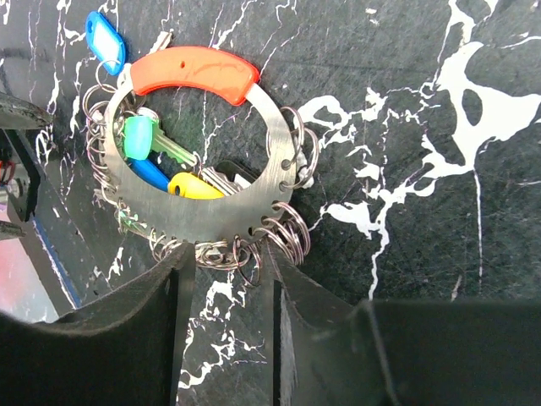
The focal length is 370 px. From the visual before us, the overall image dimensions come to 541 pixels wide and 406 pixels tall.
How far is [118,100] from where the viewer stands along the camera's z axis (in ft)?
0.631

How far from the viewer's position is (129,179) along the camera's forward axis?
191 millimetres

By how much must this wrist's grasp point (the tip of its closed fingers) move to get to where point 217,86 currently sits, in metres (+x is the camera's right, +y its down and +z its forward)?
(-0.004, -0.068, 0.005)

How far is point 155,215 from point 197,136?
0.147ft

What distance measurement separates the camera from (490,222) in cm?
10.8

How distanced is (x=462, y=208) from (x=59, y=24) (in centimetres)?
27.2

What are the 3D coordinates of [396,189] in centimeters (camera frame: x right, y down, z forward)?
(4.1, -0.5, 12.3)

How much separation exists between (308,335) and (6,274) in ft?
1.824

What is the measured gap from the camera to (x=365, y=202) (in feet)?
0.428

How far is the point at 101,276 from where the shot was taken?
277mm

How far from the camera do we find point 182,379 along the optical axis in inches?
8.98

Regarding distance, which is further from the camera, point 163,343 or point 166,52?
point 166,52

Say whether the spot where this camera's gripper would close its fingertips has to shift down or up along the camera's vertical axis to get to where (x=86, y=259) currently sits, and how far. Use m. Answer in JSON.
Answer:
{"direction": "down", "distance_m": 0.027}

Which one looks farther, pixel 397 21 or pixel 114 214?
pixel 114 214

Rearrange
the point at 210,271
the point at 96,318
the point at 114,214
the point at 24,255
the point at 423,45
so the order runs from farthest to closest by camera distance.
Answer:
1. the point at 24,255
2. the point at 114,214
3. the point at 210,271
4. the point at 423,45
5. the point at 96,318

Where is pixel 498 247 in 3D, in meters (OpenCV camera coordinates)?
(0.065, 0.013, 0.108)

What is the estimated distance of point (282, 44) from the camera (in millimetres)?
139

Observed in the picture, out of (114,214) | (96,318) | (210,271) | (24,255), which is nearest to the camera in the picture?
(96,318)

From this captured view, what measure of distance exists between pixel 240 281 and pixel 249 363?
0.044 metres

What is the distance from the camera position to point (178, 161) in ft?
0.621

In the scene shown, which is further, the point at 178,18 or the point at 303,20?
the point at 178,18

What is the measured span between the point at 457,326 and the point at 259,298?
0.473 ft

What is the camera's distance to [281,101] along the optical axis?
14.4cm

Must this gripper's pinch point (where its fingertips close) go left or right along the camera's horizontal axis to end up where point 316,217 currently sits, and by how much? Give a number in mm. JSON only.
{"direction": "right", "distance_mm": 36}

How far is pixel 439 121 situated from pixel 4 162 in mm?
411

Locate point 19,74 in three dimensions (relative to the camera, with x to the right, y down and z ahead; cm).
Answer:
(-21.9, -11.2, 30.4)

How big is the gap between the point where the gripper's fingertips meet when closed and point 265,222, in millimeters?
20
